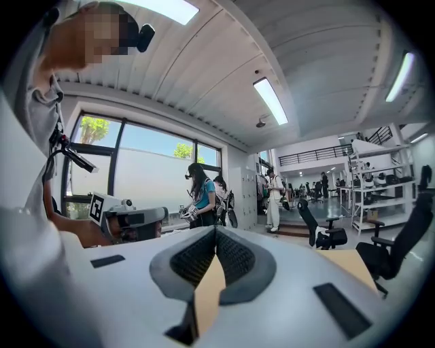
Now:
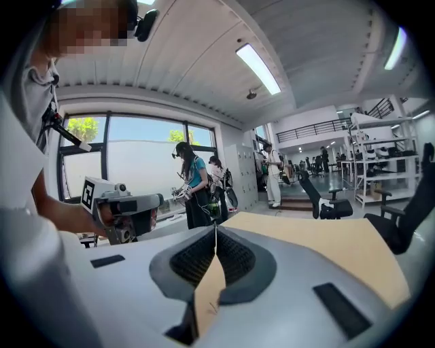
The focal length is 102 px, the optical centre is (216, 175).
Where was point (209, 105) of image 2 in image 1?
[219, 127]
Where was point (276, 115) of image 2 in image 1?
[281, 142]
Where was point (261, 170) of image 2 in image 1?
[262, 193]
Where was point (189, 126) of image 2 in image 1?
[199, 145]
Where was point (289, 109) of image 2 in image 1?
[294, 137]
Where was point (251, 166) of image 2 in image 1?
[253, 189]
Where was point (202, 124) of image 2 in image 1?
[211, 144]
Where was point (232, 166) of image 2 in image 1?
[235, 188]
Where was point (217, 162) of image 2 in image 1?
[223, 183]
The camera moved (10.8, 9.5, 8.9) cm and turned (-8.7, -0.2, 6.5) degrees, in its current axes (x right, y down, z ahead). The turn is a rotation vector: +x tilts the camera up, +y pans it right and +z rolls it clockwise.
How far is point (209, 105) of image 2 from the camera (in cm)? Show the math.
Same point in image 1: (219, 127)
Lens distortion: too large to triangulate
Estimated depth ≈ 222.8 cm
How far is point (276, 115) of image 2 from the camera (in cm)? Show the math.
Same point in image 1: (281, 142)
Lens distortion: too large to triangulate
Estimated depth ≈ 250.2 cm
